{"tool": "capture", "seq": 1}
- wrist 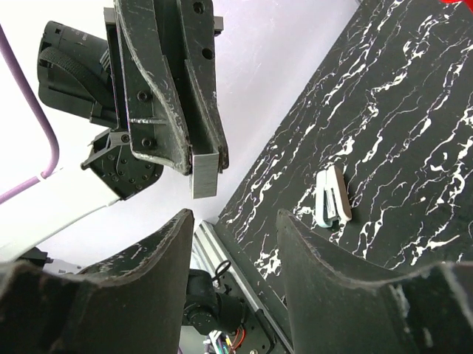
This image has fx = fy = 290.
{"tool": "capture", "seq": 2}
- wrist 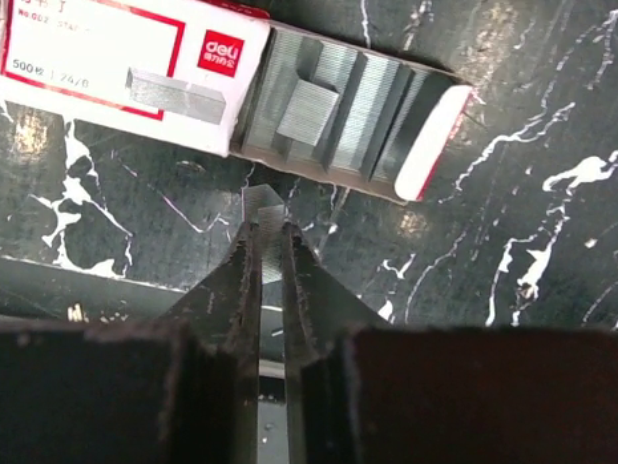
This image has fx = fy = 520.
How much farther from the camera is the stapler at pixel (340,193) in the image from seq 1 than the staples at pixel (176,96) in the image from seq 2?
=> 33.1 centimetres
